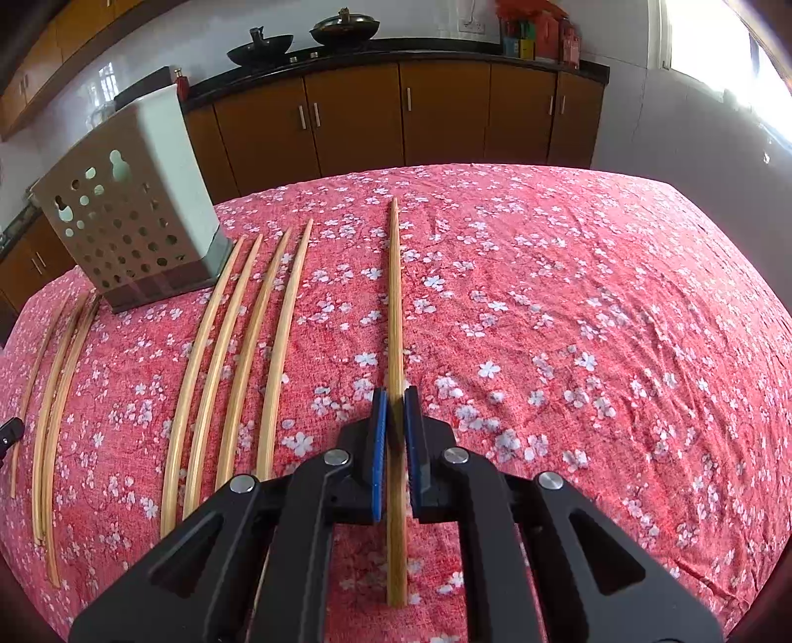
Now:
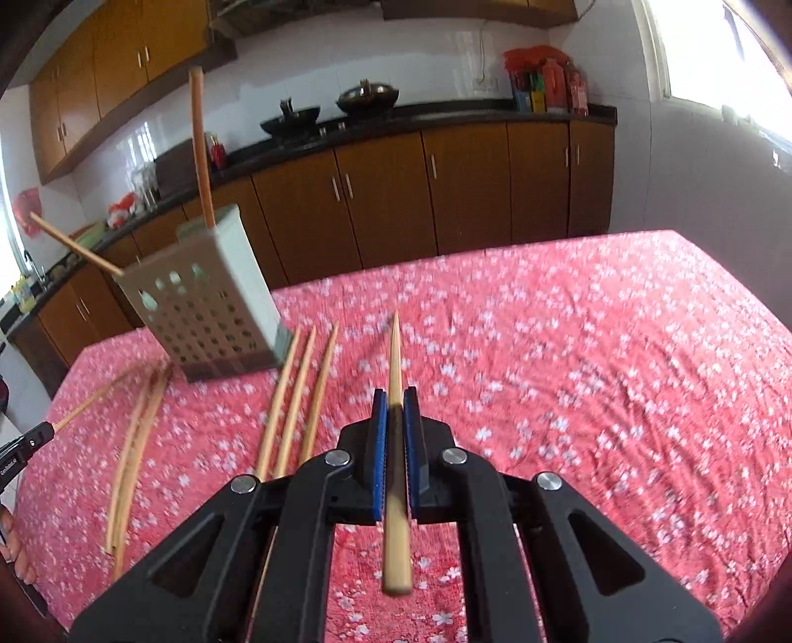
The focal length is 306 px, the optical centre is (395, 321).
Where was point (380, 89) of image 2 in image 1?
[359, 20]
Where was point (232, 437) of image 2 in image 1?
[150, 378]
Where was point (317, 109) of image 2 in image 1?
[289, 38]
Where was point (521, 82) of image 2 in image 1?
[511, 29]
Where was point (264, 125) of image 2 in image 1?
[231, 53]
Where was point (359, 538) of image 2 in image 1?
hidden
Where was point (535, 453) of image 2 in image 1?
[561, 399]
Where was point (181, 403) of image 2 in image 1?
[103, 340]
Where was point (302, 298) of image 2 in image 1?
[251, 207]
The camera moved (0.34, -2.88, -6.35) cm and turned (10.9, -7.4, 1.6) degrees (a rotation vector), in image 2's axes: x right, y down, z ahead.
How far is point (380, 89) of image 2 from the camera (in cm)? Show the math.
Same point in image 1: (359, 20)
Lens distortion: too large to triangulate
Depth ~ 112.6 cm
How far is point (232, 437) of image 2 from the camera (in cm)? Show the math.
Same point in image 1: (150, 378)
Lens distortion: too large to triangulate
Depth ~ 21.4 cm
